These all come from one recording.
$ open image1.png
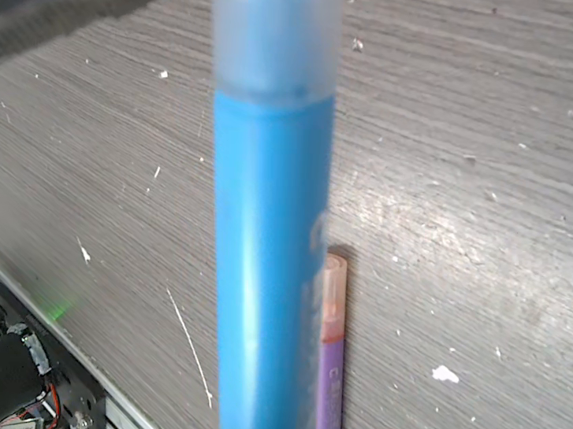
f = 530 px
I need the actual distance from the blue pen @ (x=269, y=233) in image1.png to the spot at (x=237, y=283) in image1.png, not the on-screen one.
0.3 inches

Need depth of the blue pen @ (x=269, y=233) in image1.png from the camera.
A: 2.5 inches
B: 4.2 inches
A

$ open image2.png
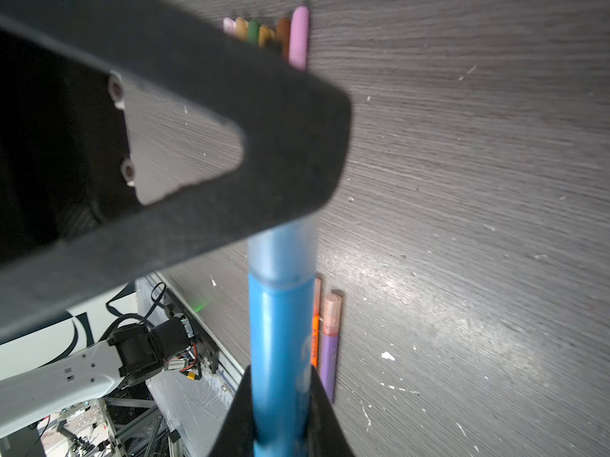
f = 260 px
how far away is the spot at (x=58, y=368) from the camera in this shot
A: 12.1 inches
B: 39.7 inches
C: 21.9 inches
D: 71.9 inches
A

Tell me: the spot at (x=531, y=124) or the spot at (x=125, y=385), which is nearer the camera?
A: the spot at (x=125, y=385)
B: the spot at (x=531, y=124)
B

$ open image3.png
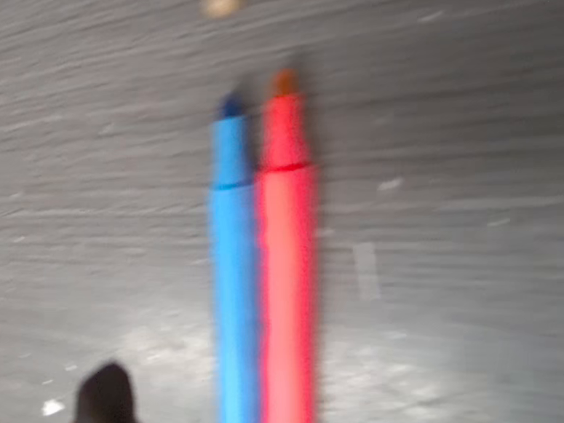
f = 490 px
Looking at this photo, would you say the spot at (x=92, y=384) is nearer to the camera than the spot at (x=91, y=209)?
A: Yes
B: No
A

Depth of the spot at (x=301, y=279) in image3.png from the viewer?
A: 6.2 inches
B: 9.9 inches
A

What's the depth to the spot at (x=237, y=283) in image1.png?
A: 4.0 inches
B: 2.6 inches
B

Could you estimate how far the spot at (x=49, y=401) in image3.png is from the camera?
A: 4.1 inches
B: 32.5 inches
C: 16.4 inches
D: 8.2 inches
D

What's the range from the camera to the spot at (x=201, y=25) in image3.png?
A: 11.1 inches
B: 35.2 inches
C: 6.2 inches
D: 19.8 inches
C

